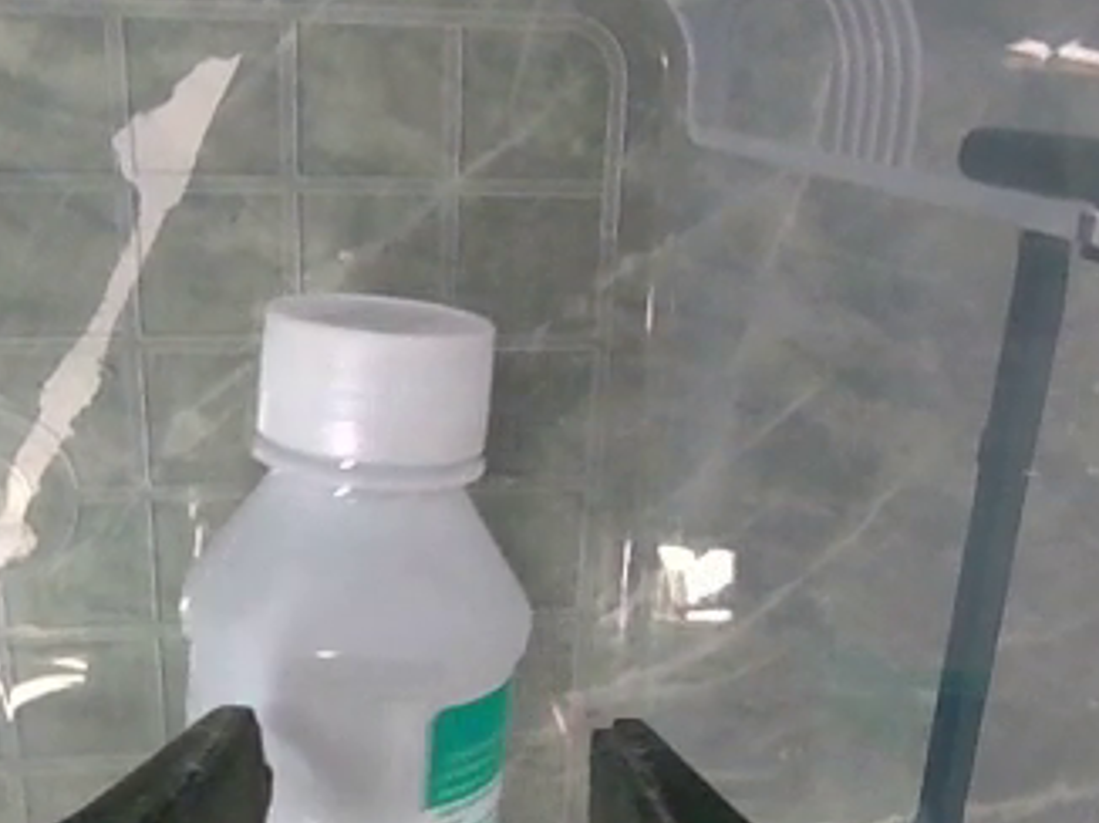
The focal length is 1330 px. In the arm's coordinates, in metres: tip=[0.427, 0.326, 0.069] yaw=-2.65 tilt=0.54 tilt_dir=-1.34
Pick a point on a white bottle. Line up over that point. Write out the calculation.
White bottle: pixel (369, 618)
Going straight down, the gripper lands at: (442, 697)
Offset right in the image ≈ -0.009 m
Offset up in the image ≈ 0.009 m
Image right, in the arm's axes = (cos(yaw), sin(yaw)) = (cos(-2.65), sin(-2.65)) = (-0.882, -0.472)
Image up, in the arm's axes = (-sin(yaw), cos(yaw)) = (0.472, -0.882)
Move = offset right × image right + offset up × image up = -0.009 × (-0.882, -0.472) + 0.009 × (0.472, -0.882) = (0.012, -0.004) m
Goal = tip + move = (0.427, 0.326) + (0.012, -0.004) = (0.439, 0.322) m
Distance to move = √(0.012² + (-0.004)²) = 0.013 m
Lined up before moving (within 0.02 m)? 0.013 < 0.02, so yes
